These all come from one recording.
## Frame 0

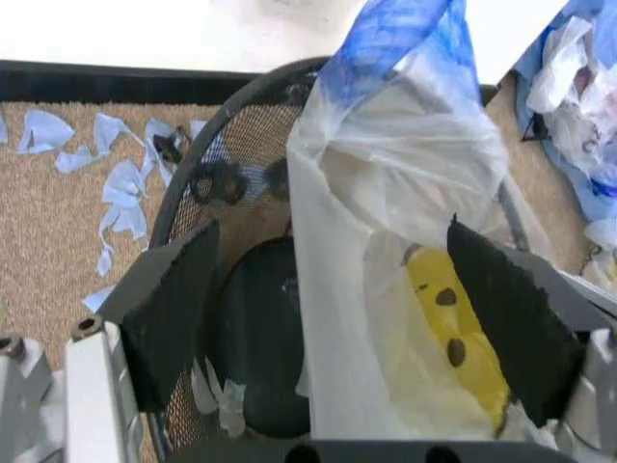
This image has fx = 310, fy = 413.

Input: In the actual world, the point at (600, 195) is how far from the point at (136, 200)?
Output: The estimated distance from the point at (136, 200) to the point at (600, 195) is 946 mm.
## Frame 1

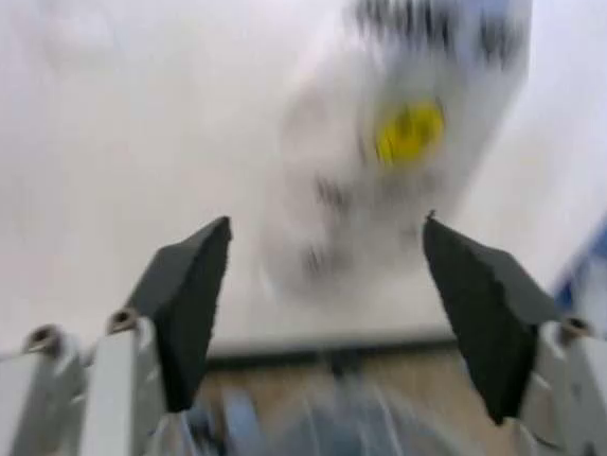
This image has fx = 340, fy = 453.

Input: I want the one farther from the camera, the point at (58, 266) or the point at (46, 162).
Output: Depth comparison of the point at (58, 266) and the point at (46, 162): the farther is the point at (58, 266).
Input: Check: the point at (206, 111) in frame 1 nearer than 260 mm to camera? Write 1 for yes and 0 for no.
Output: 0
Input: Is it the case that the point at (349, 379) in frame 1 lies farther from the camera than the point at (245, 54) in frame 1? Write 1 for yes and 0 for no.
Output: 1
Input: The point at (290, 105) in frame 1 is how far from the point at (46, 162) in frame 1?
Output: A straight line from the point at (46, 162) in frame 1 to the point at (290, 105) in frame 1 would be 245 mm long.
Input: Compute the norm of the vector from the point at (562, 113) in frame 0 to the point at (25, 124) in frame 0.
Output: The distance from the point at (562, 113) in frame 0 to the point at (25, 124) in frame 0 is 1044 mm.
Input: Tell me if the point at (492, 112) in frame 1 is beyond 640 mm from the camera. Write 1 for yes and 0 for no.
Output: 0
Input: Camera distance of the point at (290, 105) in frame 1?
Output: The z-distance from the camera to the point at (290, 105) in frame 1 is 361 mm.
